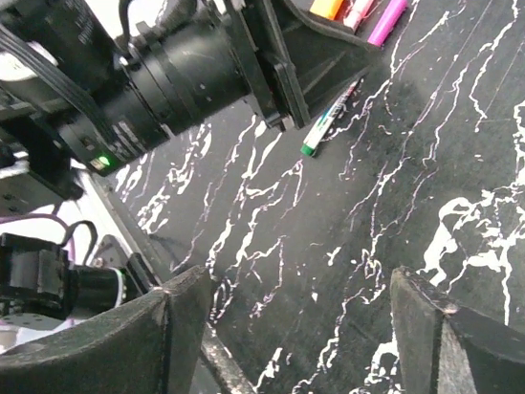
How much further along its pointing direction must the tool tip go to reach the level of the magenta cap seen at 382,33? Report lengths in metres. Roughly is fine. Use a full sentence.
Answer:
Along the tool axis, the magenta cap seen at 382,33 sits beyond the tool tip by 0.24 m.
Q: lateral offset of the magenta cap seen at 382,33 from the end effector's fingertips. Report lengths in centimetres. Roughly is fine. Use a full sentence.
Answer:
For the fingers to line up with the magenta cap seen at 382,33, the hand should shift 6 cm to the right.
